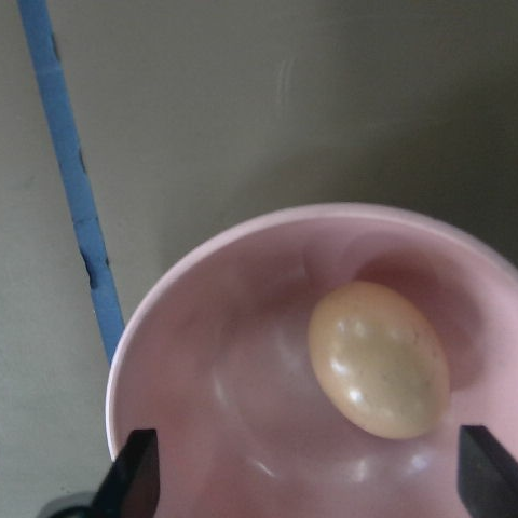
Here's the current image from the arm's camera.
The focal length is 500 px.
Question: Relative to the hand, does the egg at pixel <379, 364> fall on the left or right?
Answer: I'd say right.

